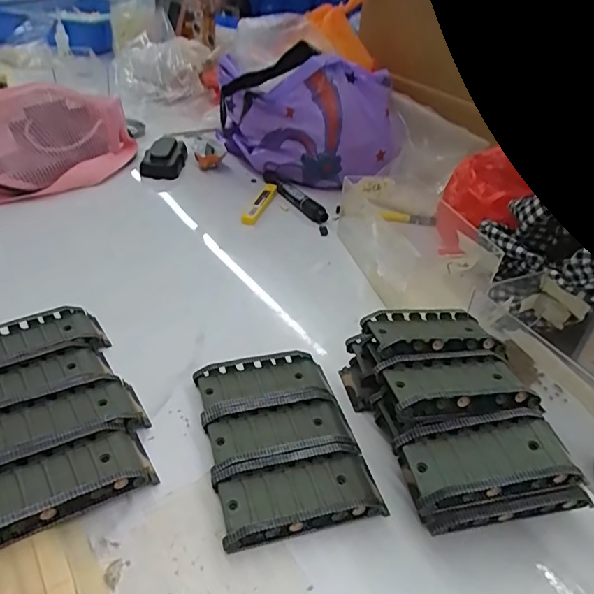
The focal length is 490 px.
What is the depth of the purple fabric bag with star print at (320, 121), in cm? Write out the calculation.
Opposite edges: (220, 119), (397, 119)
True span across the line of sight ≈ 23.6 cm
Apparent span = 397 − 220 = 177 px
Distance = focal length × true span / apparent span = 490 × 23.6 / 177 = 65.3 cm
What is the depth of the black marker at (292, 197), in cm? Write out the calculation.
Opposite edges: (263, 173), (327, 221)
True span across the line of sight ≈ 10.3 cm
Apparent span = √((327 − 263)² + (221 − 173)²) = 80 px
Distance = focal length × true span / apparent span = 490 × 10.3 / 80 = 63.1 cm
